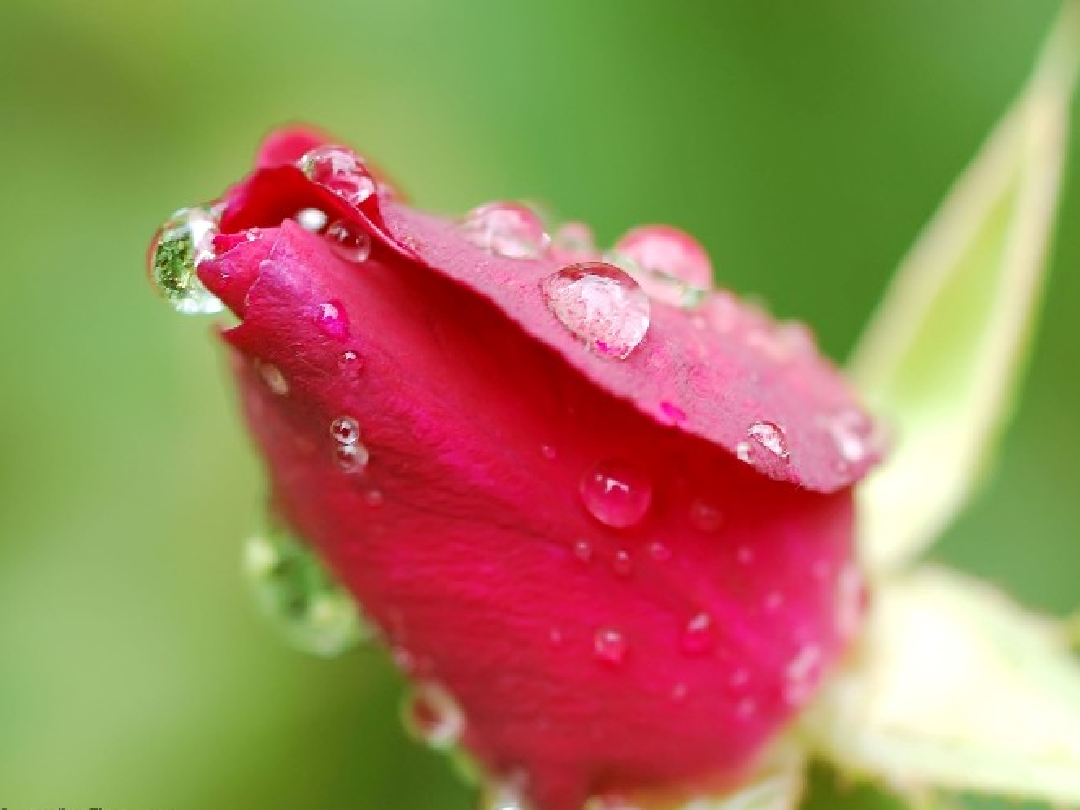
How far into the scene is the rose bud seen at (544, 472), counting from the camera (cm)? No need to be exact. The camera is 7 cm from the rose bud seen at (544, 472).
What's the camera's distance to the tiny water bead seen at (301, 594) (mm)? It's about 79 mm away.
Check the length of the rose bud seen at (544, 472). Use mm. Looks like 23 mm.
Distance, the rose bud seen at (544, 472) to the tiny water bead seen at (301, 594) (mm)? The distance is about 15 mm.
